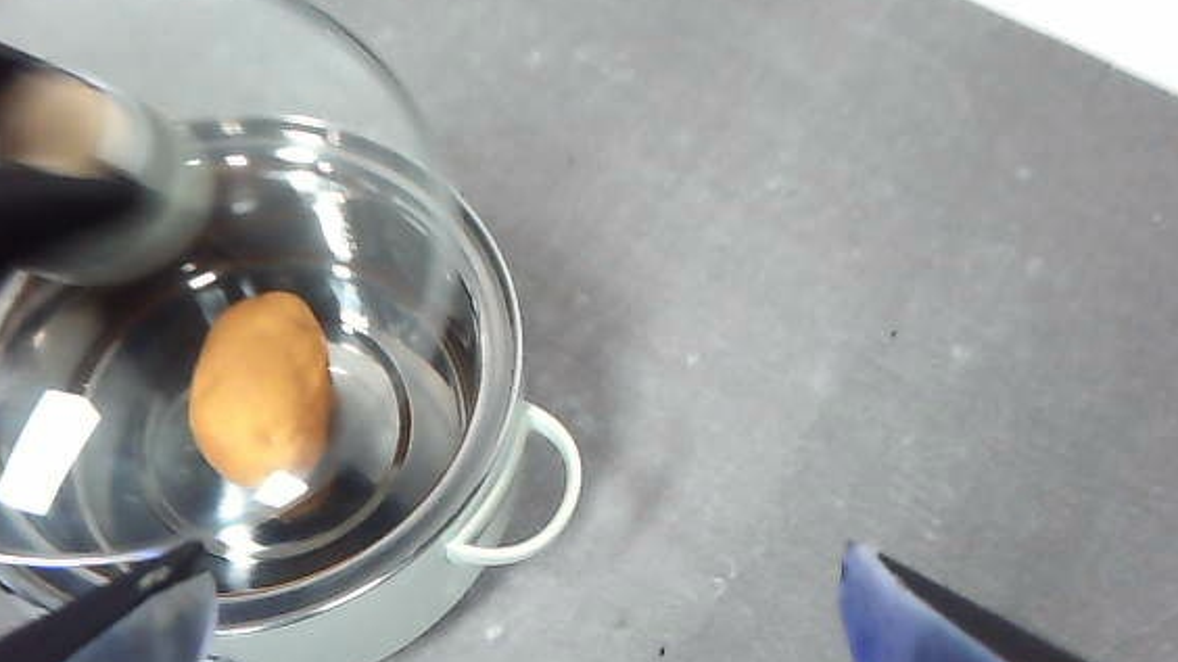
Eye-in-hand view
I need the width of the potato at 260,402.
6 cm.
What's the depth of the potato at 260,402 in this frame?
41 cm.
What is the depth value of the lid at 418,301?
45 cm.
